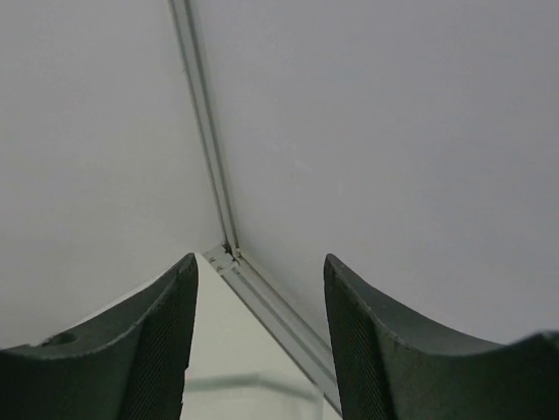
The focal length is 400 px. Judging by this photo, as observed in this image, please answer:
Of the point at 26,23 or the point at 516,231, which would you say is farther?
the point at 26,23

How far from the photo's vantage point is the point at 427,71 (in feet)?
0.999

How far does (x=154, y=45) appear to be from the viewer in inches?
21.84

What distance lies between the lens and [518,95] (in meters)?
0.260

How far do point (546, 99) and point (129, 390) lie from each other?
28.0cm

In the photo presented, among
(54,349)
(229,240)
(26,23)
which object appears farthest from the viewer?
(229,240)

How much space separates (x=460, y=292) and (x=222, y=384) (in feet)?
1.331

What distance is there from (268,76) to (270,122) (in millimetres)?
63

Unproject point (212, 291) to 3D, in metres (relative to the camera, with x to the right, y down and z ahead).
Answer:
(-0.128, 0.154, 0.754)

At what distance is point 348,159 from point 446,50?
0.523ft

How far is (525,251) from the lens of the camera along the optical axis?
1.015 feet

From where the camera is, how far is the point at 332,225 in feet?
1.679

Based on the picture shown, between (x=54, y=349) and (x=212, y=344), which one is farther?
(x=212, y=344)

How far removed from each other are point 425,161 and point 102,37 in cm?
43.5

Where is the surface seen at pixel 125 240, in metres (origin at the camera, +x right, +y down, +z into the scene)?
(-0.272, 0.053, 0.694)

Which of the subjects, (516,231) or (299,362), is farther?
(299,362)

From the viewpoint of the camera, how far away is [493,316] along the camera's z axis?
367mm

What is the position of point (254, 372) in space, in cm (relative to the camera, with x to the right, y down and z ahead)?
(-4.1, 25.9, 63.4)

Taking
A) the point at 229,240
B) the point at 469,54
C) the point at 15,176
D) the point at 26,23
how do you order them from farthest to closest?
the point at 229,240, the point at 15,176, the point at 26,23, the point at 469,54

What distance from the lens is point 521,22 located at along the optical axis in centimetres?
24.0

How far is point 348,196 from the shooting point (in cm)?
45.4

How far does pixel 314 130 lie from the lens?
0.447 m

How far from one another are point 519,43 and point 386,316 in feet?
0.771
